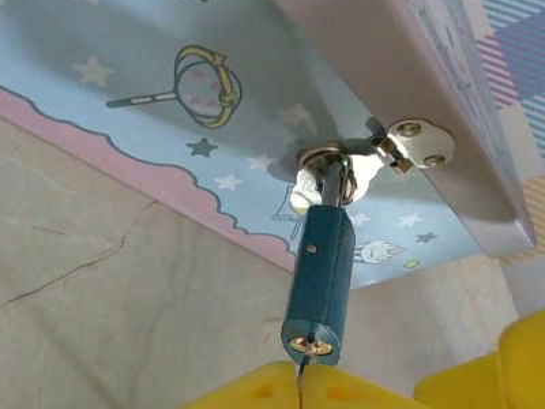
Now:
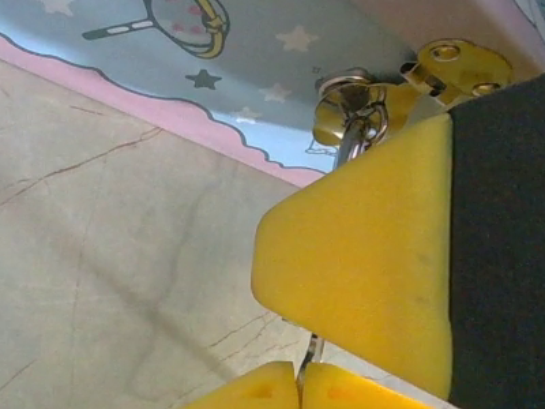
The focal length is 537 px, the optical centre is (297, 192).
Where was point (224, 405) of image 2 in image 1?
on the gripper
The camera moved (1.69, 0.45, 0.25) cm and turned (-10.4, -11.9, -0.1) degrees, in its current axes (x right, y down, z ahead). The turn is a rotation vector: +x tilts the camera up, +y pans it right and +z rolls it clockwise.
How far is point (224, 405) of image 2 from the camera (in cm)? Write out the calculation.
Same point in image 1: it moves with the camera, so can't triangulate
Depth by eye ~ 7.5 cm
